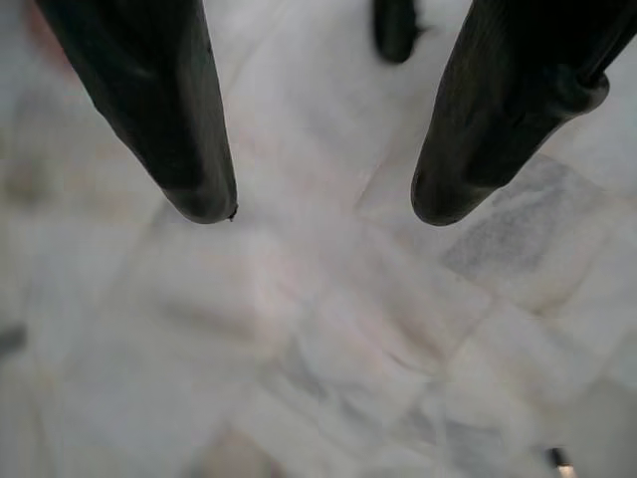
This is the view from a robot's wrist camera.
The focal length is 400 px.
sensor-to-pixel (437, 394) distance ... 79.6cm
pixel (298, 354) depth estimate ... 77.3cm
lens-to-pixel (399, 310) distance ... 73.4cm
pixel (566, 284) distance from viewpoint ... 72.7cm
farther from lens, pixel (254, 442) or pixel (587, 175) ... pixel (254, 442)
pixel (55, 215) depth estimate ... 81.3cm
